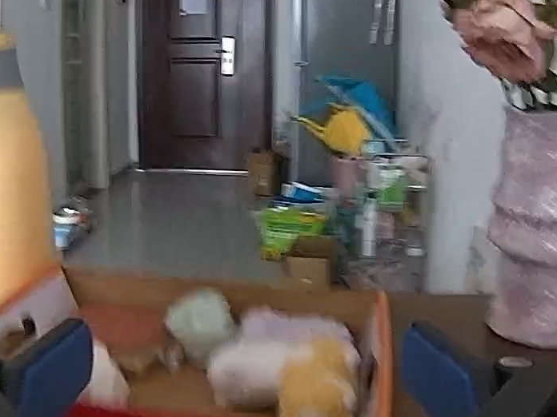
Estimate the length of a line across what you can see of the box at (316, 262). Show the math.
Real size ≈ 22.0 cm
Opposite edges: (283, 262), (338, 262)
Size in the image = 338 - 283 = 55 px
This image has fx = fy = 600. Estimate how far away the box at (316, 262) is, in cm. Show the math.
Distance = focal length * real size / size in the image = 600 * 22.0 / 55 = 240.0 cm
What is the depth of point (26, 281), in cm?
59.0
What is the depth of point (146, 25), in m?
4.856
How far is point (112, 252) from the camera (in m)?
3.122
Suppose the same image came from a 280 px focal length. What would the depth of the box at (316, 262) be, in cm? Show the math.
Distance = focal length * real size / size in the image = 280 * 22.0 / 55 = 112.0 cm
